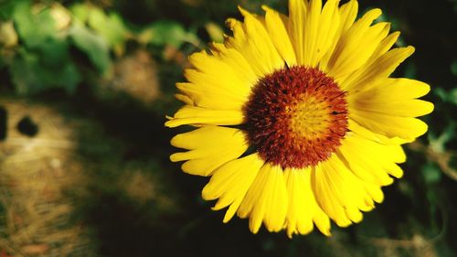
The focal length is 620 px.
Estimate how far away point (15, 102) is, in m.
0.20
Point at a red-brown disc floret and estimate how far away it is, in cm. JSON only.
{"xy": [296, 117], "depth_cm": 15.9}
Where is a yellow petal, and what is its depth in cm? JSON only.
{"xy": [393, 107], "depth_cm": 15.2}
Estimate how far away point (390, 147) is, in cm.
16.0
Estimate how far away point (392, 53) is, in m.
0.15
